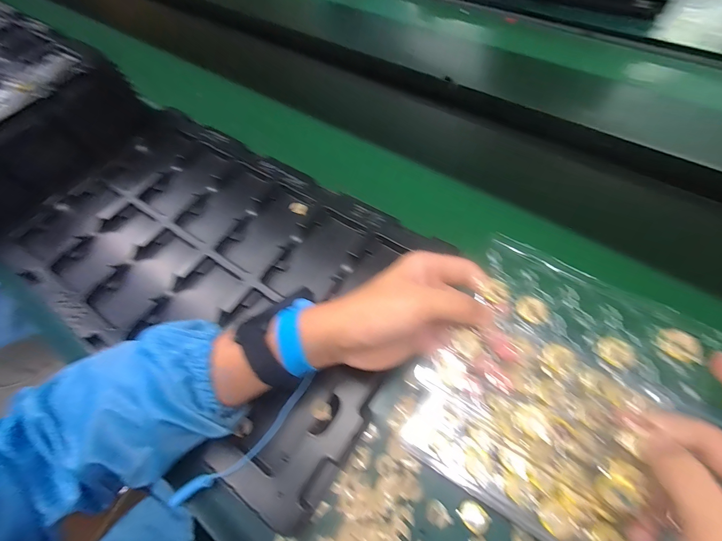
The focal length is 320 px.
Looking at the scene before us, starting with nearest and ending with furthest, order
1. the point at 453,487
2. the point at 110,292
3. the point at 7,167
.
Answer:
the point at 453,487 → the point at 110,292 → the point at 7,167

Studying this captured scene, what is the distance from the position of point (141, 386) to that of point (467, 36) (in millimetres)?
1145

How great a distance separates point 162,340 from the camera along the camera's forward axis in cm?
26.5

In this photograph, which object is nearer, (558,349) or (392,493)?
(558,349)

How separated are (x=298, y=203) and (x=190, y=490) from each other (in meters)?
0.34

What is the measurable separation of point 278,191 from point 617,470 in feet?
1.49

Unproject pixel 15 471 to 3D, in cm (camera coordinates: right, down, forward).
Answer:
(-23.8, 13.8, 22.2)

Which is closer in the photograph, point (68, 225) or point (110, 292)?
point (110, 292)

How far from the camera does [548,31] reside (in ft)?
2.87

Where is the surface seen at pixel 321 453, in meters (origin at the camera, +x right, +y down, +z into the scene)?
(-0.037, 0.168, 0.297)

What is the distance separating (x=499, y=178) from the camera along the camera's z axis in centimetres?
102.6

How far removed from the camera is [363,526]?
11.04 inches

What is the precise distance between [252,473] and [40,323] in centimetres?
100.5

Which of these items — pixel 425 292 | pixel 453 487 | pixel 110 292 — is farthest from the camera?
pixel 110 292

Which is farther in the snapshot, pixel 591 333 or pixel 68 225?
pixel 68 225

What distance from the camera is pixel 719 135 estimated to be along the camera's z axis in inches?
29.66

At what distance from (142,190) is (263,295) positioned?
0.27 m

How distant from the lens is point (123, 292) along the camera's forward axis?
41.5 cm

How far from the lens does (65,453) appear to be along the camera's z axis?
9.47 inches

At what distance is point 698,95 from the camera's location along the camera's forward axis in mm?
751

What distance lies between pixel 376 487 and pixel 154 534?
31.0cm

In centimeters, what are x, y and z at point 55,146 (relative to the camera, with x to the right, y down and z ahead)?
(-47.0, -19.1, 49.8)

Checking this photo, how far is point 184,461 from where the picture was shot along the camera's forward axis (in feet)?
1.11
